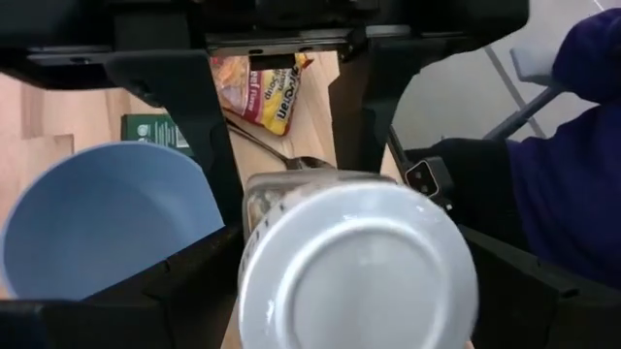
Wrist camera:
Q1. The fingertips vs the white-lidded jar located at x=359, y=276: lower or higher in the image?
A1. Higher

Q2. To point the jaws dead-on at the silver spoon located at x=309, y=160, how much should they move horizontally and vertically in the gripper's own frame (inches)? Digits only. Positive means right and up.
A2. -0.6, -2.1

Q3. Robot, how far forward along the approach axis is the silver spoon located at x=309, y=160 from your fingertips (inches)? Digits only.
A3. 10.4

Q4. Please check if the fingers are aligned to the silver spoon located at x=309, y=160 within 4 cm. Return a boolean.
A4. False

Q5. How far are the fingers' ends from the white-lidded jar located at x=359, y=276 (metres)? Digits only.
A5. 0.059

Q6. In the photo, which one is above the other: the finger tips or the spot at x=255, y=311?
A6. The finger tips

